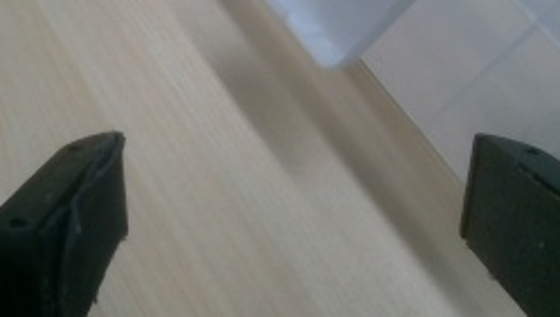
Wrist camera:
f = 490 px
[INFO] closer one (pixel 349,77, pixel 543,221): Pixel 543,221
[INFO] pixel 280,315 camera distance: 18.1 cm
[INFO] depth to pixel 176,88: 19.9 cm
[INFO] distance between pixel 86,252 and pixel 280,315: 11.6 cm
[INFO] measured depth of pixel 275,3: 15.3 cm
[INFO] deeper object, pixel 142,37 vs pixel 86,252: Pixel 142,37
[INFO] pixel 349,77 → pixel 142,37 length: 9.0 cm
